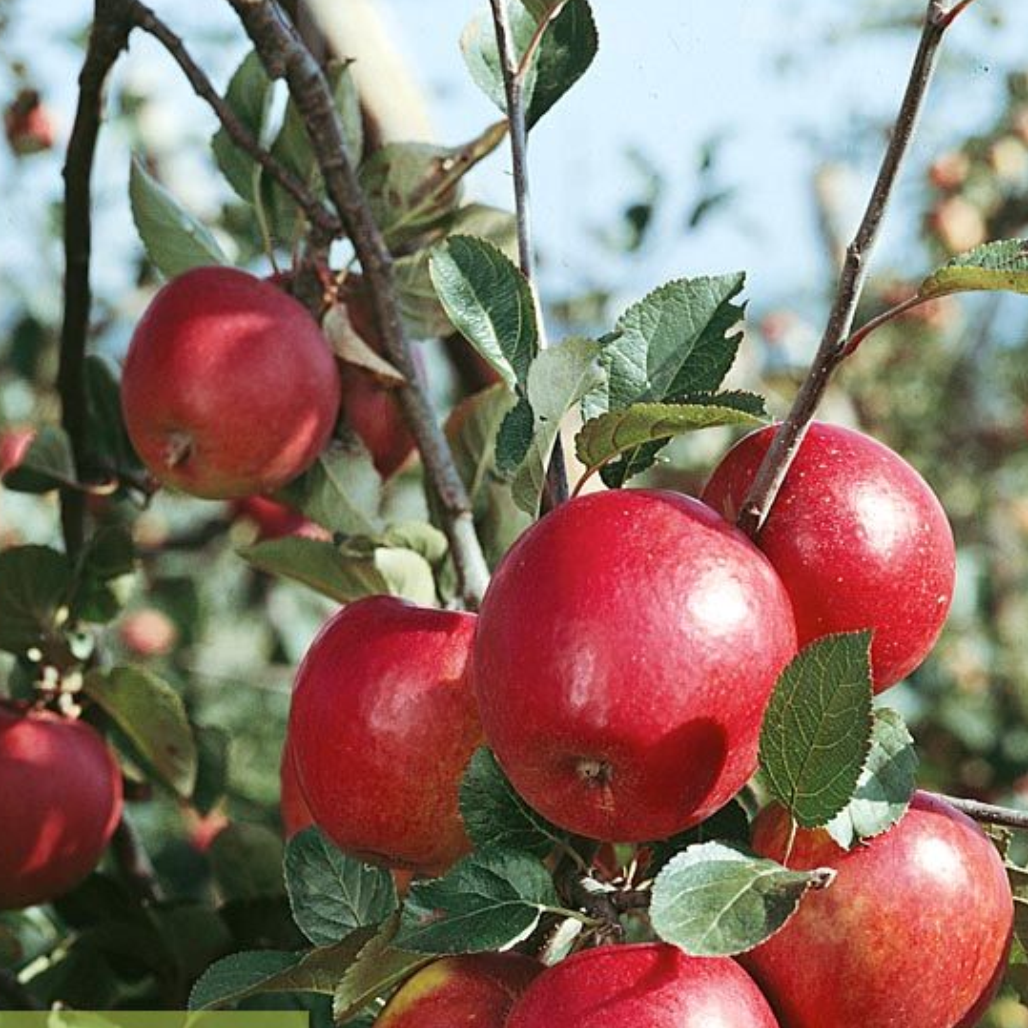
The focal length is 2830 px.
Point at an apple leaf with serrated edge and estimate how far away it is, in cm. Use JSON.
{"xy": [821, 727], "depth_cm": 61.0}
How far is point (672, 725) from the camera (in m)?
0.614
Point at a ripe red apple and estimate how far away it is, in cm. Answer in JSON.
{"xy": [632, 664], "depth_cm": 60.9}
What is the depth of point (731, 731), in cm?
62.4
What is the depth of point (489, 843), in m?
0.663
